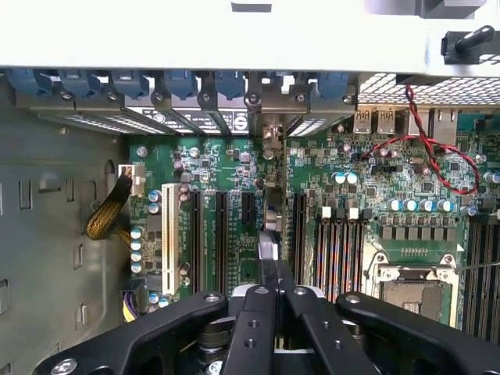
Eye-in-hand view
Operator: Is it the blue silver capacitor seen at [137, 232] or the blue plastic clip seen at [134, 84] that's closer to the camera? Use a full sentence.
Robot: Between the blue silver capacitor seen at [137, 232] and the blue plastic clip seen at [134, 84], the one that comes first in depth is the blue plastic clip.
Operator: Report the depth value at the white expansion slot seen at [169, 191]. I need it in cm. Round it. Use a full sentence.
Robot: From the lens, the white expansion slot seen at [169, 191] is about 23 centimetres away.
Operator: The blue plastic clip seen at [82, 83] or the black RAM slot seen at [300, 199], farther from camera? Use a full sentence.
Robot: Of the blue plastic clip seen at [82, 83] and the black RAM slot seen at [300, 199], the more remote from the camera is the black RAM slot.
